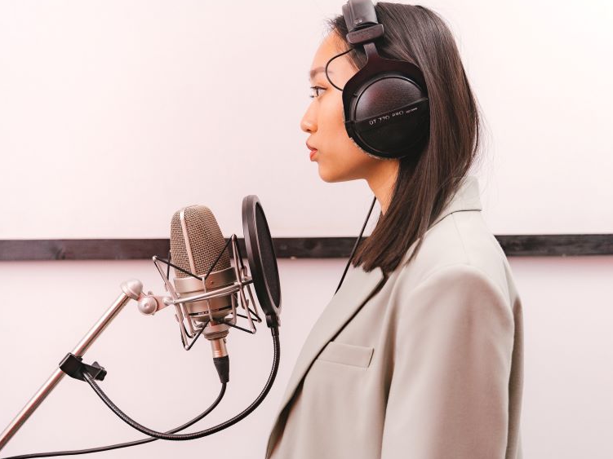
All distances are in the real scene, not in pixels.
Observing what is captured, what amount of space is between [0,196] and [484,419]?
4.18 feet

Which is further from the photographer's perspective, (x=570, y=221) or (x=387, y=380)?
(x=570, y=221)

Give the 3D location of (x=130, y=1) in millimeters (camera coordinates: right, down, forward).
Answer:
(-440, -571, 1377)

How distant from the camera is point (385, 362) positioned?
69 centimetres

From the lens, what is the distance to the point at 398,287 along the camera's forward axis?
0.71 meters

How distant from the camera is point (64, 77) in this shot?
1382 millimetres

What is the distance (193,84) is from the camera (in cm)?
140

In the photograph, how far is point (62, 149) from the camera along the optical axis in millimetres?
1392

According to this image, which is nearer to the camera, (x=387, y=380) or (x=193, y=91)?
(x=387, y=380)

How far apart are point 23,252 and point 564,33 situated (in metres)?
1.47

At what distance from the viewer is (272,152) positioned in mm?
1423

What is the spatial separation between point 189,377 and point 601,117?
126 centimetres

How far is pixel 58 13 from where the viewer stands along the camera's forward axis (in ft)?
4.49

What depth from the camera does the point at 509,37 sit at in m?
1.43

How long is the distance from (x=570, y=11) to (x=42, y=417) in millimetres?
1714

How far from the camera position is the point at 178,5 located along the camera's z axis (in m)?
1.39

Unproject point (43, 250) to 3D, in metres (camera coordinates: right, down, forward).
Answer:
(-0.66, 0.05, 1.39)

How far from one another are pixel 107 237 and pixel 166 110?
358 mm

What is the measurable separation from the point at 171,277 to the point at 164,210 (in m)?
0.17

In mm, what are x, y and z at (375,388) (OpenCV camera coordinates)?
(84, 194, 688)

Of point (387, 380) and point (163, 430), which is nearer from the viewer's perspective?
point (387, 380)
